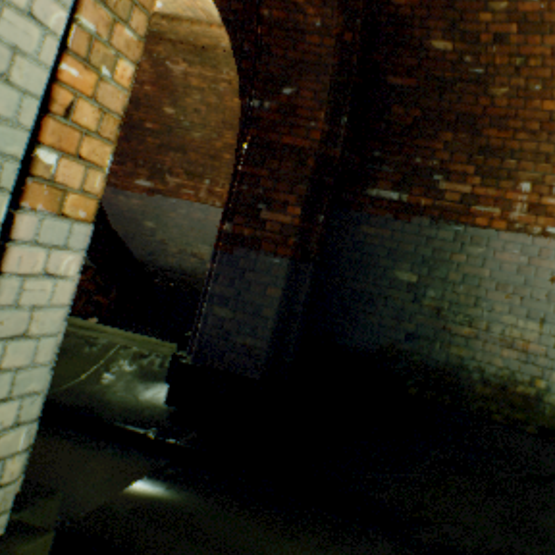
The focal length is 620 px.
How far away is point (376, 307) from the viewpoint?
5929 millimetres

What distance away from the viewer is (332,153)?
5.73 m

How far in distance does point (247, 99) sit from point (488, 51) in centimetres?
231

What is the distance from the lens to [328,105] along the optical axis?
546cm

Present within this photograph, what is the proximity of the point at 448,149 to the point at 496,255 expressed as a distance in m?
1.11

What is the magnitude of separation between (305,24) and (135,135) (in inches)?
296

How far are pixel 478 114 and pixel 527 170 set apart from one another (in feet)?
2.28

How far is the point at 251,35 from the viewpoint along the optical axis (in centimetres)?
606

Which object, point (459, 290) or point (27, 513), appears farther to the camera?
point (459, 290)

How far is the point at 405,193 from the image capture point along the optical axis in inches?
230

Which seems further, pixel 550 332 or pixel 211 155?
pixel 211 155

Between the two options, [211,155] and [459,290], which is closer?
[459,290]

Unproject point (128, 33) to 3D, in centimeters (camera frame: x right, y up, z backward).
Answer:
(-48, 81, -203)

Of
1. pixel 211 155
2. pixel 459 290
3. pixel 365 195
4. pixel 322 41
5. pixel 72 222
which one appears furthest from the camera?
pixel 211 155

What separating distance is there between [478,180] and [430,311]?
131 centimetres

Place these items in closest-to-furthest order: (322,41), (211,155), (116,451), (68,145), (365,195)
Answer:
(68,145), (116,451), (322,41), (365,195), (211,155)

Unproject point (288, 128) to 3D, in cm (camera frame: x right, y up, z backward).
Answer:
(12, 138, -553)

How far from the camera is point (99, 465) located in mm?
4530

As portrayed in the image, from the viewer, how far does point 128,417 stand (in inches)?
208

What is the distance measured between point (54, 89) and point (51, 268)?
55 centimetres

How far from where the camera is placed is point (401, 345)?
5807 millimetres

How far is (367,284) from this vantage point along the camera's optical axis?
5.98m

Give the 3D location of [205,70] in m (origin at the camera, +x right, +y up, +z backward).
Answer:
(-1.23, 3.67, -10.69)
